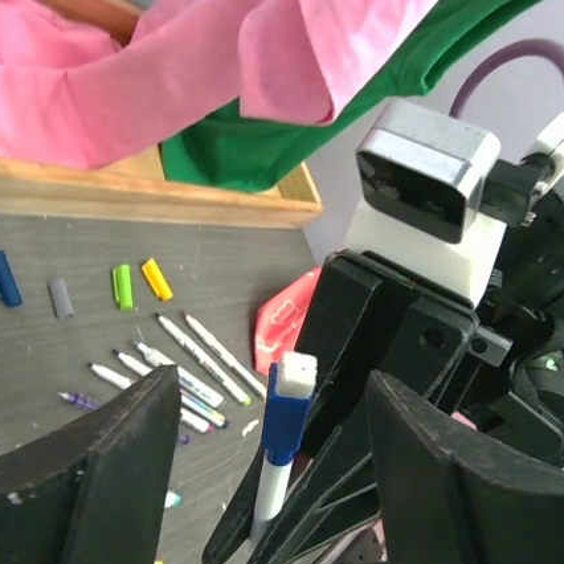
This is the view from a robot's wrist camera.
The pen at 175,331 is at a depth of 48.9 cm.
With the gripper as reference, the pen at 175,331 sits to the left.
